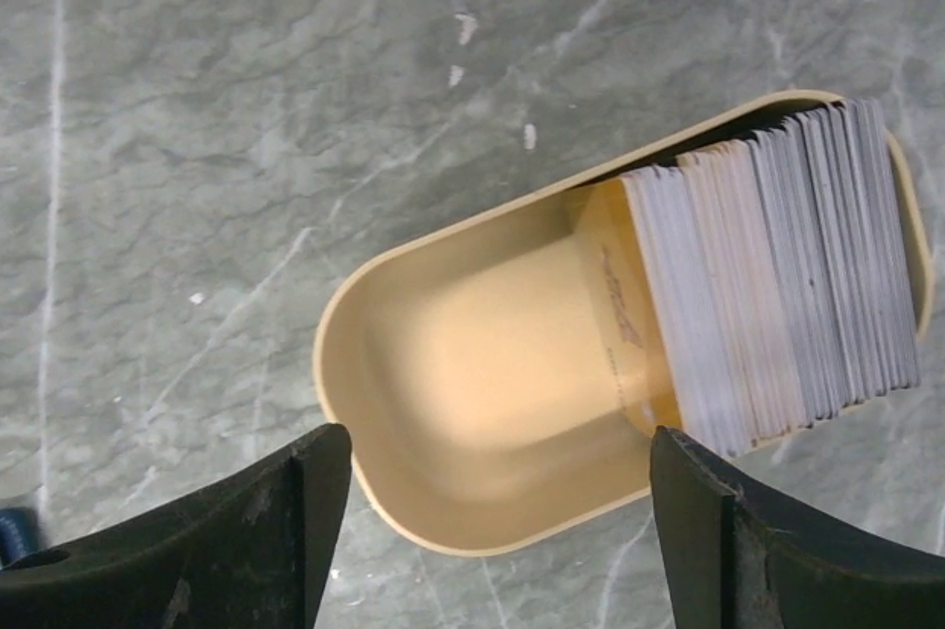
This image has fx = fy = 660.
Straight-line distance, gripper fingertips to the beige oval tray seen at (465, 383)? roughly 9.7 centimetres
